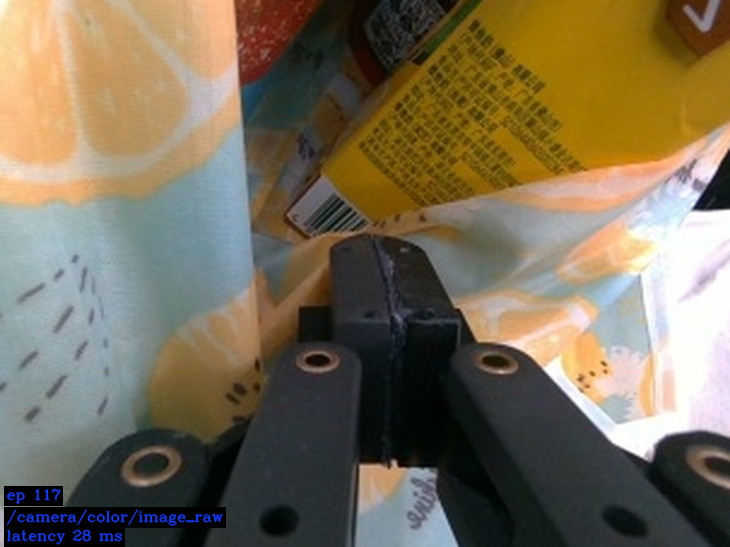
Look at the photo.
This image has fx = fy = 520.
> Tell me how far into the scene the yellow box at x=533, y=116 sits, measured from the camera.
90 mm
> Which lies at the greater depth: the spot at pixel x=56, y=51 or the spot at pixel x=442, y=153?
The spot at pixel x=442, y=153
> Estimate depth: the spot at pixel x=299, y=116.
147 mm
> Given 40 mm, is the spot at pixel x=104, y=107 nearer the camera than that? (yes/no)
No
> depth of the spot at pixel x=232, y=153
79 mm
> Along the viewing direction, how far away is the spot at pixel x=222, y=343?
78 mm
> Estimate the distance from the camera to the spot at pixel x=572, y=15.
78 mm
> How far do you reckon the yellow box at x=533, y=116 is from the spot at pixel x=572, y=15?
16 mm
